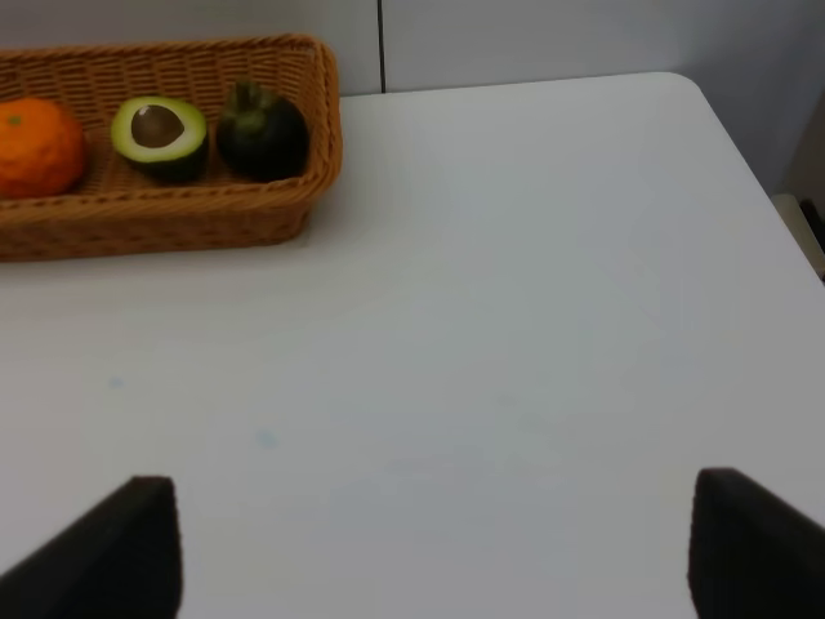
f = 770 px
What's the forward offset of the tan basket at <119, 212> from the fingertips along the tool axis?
~0.365 meters
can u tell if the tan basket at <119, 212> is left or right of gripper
left
